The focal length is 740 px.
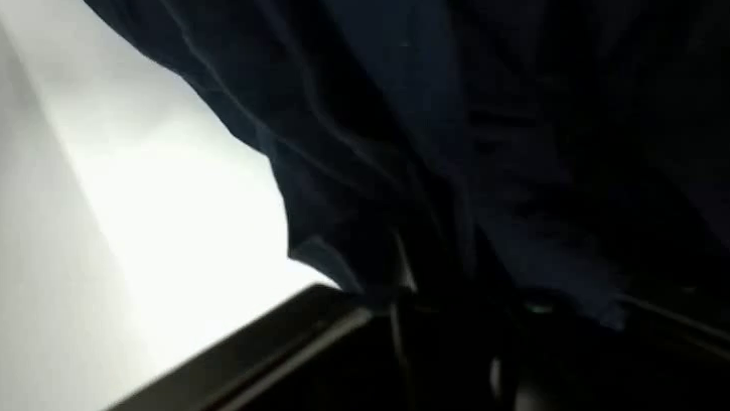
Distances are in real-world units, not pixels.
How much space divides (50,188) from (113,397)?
0.14 m

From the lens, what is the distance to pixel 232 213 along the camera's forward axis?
0.42 metres

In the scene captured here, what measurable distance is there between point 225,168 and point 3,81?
119mm

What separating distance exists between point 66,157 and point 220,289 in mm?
133

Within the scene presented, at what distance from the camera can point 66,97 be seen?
1.171 feet

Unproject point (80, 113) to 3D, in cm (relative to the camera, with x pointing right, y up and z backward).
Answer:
(-14.4, 4.7, -36.5)

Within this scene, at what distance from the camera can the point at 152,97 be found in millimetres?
361

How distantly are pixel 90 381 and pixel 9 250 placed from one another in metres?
0.11

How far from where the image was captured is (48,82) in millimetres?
349

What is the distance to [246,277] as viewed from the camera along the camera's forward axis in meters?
0.46

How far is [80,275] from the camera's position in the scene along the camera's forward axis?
0.40m

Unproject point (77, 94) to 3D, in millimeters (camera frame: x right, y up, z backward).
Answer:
(-142, 55, -355)

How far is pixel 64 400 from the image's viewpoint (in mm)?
369

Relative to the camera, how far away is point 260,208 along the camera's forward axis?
41.9 centimetres

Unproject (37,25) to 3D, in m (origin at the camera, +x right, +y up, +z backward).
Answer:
(-0.149, 0.082, -0.327)

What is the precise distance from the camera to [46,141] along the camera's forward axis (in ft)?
1.19
